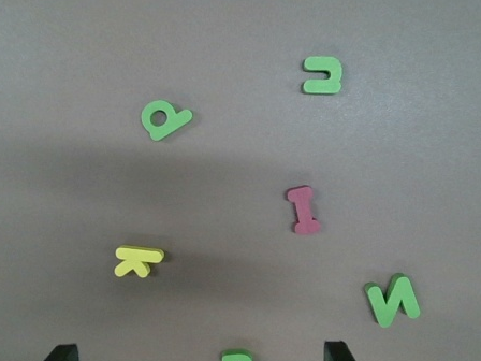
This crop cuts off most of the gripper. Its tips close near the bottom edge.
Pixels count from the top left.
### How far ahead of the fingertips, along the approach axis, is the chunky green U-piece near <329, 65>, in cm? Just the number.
11.8

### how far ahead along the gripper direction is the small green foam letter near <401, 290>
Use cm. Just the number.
11.8

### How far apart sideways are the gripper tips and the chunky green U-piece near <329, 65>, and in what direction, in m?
right by 0.076

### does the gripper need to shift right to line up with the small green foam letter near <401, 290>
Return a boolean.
True

